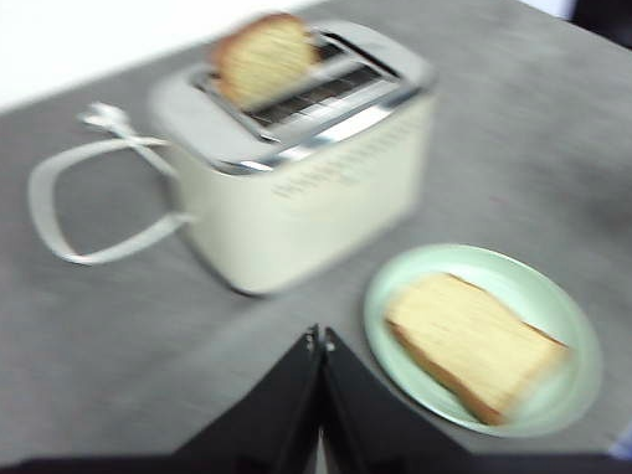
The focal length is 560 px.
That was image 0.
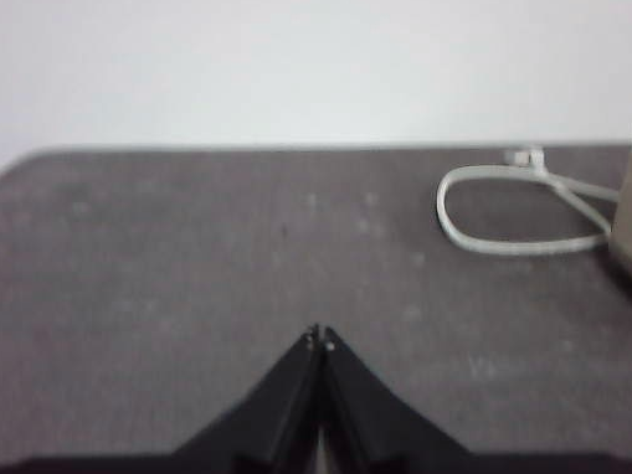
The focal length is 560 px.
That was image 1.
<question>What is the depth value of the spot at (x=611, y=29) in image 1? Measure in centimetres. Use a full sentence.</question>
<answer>Relative to the camera, the spot at (x=611, y=29) in image 1 sits at a depth of 74.6 cm.</answer>
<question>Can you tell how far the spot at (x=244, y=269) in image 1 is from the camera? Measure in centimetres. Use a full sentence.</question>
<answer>The spot at (x=244, y=269) in image 1 sits 46.9 cm from the camera.</answer>
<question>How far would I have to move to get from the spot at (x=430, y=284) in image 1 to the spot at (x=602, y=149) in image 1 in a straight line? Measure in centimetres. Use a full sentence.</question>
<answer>A straight line from the spot at (x=430, y=284) in image 1 to the spot at (x=602, y=149) in image 1 would be 47.9 cm long.</answer>
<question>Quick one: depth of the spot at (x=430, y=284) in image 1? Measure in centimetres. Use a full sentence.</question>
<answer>The spot at (x=430, y=284) in image 1 appears at a camera distance of 44.7 cm.</answer>
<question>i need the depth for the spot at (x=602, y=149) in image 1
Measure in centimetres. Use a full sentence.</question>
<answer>The distance between the lens and the spot at (x=602, y=149) in image 1 is 78.0 cm.</answer>
